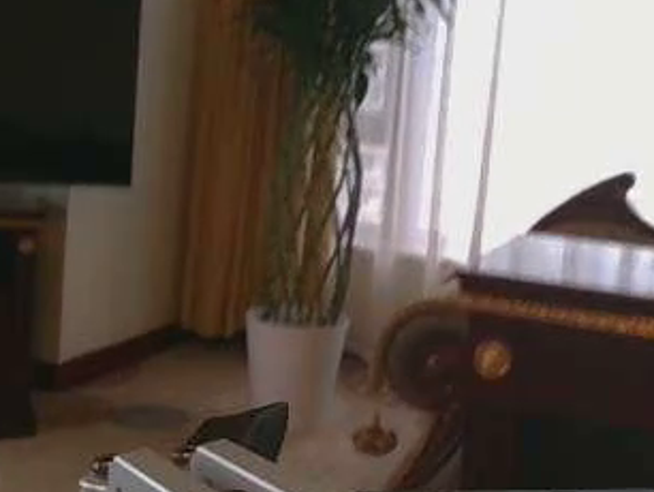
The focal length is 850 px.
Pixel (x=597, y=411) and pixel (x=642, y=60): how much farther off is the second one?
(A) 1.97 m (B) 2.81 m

(A)

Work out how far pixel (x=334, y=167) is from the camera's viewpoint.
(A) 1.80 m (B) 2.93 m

(B)

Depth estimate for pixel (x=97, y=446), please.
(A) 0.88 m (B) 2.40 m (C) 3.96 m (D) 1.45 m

(B)

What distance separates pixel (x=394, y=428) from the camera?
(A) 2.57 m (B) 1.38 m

(A)

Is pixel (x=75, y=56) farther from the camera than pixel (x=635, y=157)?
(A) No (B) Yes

(A)

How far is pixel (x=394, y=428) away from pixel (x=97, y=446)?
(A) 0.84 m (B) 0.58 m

(A)

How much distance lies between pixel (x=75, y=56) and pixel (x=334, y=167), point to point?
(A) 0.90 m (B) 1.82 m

(A)

